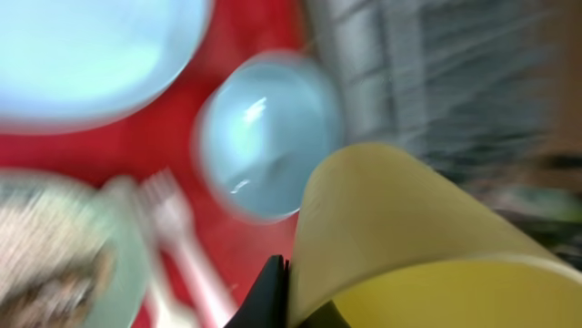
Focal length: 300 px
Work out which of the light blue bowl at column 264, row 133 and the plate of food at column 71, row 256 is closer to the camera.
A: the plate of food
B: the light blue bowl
A
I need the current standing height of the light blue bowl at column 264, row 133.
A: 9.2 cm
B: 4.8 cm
B
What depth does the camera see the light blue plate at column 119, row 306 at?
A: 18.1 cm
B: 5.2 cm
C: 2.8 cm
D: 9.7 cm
A
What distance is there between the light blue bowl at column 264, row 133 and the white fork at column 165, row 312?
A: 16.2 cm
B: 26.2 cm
A
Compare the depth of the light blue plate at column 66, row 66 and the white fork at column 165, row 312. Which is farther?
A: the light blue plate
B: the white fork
B
